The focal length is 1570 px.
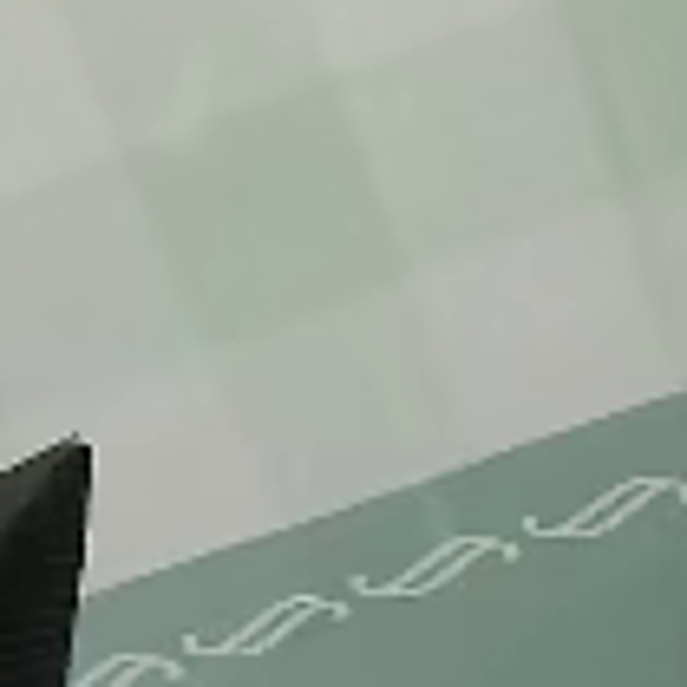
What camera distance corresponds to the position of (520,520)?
0.963 ft

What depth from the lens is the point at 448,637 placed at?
0.994 ft

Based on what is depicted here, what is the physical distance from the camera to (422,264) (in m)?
0.275

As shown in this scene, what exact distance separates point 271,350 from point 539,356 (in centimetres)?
4.8

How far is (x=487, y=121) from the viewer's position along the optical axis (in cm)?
26.4

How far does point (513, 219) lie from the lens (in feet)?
0.889

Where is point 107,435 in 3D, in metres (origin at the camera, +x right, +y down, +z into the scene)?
(-0.042, 0.016, 0.288)

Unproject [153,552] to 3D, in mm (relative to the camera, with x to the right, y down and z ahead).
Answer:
(-35, 39, 297)

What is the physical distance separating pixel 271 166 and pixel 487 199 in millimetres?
37

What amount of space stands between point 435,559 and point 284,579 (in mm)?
28

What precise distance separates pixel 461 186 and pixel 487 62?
22 millimetres

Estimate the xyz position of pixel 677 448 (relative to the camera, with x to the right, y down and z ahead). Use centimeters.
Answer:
(6.1, 1.9, 28.8)

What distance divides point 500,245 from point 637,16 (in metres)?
0.046

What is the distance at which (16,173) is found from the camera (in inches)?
10.60

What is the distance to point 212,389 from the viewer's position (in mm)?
284

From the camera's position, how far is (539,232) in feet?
0.892

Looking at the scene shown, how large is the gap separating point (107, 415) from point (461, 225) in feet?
0.238

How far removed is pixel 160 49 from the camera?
26.1 centimetres
